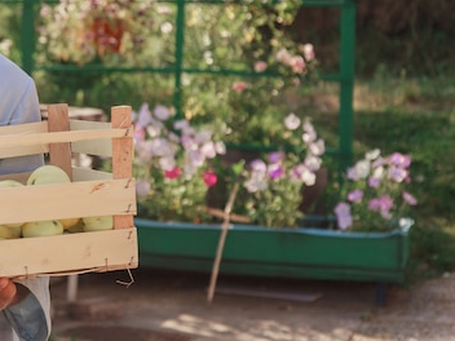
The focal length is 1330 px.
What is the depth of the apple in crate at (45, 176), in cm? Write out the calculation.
Edge pixels: (26, 181), (70, 178)
Physical size ≈ 8.0 cm
Size in pixels = √((70 - 26)² + (181 - 178)²) = 44 px
Depth = focal length × physical size / size in pixels = 1330 × 8.0 / 44 = 241.8 cm
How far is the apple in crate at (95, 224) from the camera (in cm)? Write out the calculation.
Edge pixels: (81, 225), (113, 222)
Physical size ≈ 5.8 cm
Size in pixels = √((113 - 81)² + (225 - 222)²) = 32 px
Depth = focal length × physical size / size in pixels = 1330 × 5.8 / 32 = 241.1 cm
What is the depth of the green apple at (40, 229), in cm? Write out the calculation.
Edge pixels: (21, 230), (63, 227)
Physical size ≈ 7.5 cm
Size in pixels = √((63 - 21)² + (230 - 227)²) = 42 px
Depth = focal length × physical size / size in pixels = 1330 × 7.5 / 42 = 237.5 cm
